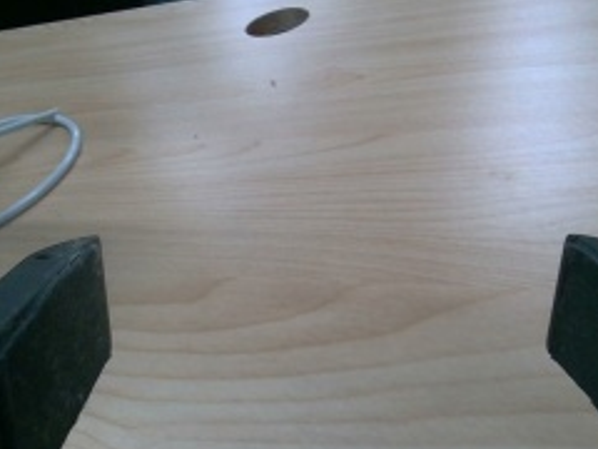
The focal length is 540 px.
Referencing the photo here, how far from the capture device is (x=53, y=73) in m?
0.443

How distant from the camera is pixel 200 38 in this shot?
16.65 inches

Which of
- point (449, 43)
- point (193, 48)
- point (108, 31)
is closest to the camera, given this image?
point (449, 43)

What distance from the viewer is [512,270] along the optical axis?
18.9 centimetres

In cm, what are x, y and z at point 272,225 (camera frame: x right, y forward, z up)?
(-1.1, 23.5, -0.1)

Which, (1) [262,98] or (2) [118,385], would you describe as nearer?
(2) [118,385]

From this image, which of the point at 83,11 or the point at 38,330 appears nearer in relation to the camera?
the point at 38,330

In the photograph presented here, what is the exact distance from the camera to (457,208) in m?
0.218

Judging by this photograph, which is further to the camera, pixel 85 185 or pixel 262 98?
pixel 262 98

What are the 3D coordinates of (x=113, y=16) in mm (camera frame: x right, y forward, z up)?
(-180, 524, 202)

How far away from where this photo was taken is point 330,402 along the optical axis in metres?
0.167

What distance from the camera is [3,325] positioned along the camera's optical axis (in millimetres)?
67

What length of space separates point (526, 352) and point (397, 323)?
1.61 inches

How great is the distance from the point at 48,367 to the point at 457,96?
0.822ft

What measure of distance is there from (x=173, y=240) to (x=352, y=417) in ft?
0.395

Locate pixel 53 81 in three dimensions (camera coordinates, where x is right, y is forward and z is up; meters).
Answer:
(-0.197, 0.430, 0.115)

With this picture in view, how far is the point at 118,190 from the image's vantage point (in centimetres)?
28.6

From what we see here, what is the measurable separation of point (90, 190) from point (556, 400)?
0.242 m

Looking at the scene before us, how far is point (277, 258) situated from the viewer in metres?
0.220

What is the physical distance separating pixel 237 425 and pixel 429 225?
10.5cm

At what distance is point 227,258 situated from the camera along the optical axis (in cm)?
22.6

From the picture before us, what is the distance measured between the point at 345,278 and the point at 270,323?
33 mm

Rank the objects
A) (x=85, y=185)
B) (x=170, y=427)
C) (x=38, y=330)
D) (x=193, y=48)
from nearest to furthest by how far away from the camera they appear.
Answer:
(x=38, y=330), (x=170, y=427), (x=85, y=185), (x=193, y=48)
